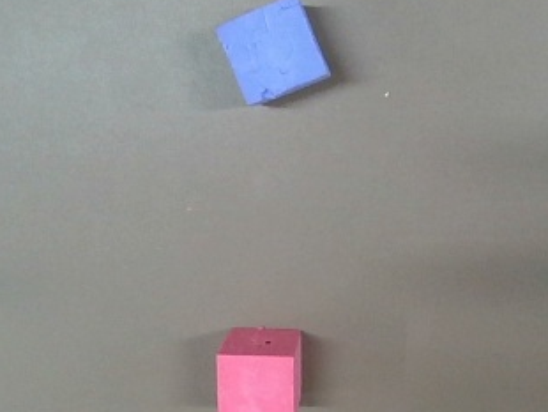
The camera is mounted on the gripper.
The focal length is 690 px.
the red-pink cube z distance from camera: 52 centimeters.
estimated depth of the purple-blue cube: 48 centimeters.
